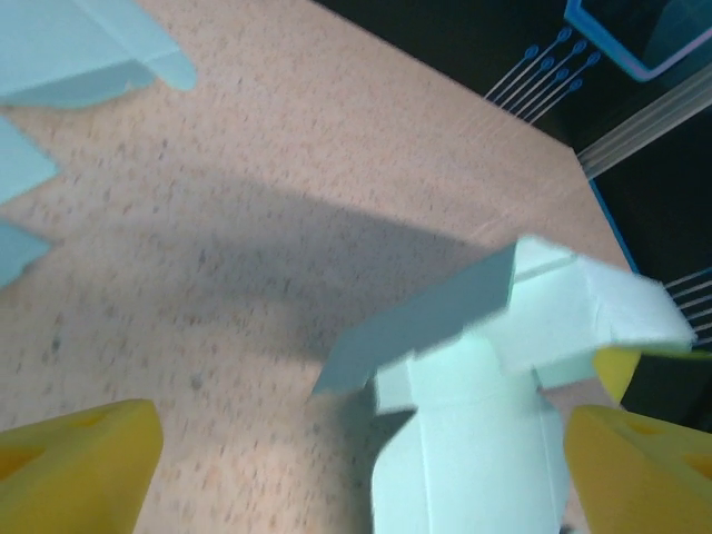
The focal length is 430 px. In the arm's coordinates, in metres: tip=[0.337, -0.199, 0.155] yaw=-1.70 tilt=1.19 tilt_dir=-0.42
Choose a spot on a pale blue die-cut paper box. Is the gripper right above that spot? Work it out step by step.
Pale blue die-cut paper box: pixel (463, 355)
Going straight down, the gripper lands at: (171, 497)
Error right in the image ≈ 0.140 m
Error up in the image ≈ 0.085 m
Image right, in the arm's axes = (cos(yaw), sin(yaw)) = (cos(-1.70), sin(-1.70)) = (-0.129, -0.992)
Image up, in the arm's axes = (-sin(yaw), cos(yaw)) = (0.992, -0.129)
Move = error right × image right + error up × image up = 0.140 × (-0.129, -0.992) + 0.085 × (0.992, -0.129) = (0.066, -0.150) m
Target = tip + move = (0.337, -0.199) + (0.066, -0.150) = (0.403, -0.349) m
Length of the move = √(0.066² + (-0.150)²) = 0.164 m
Lined up (within 0.02 m)? 0.164 ≥ 0.02, so no
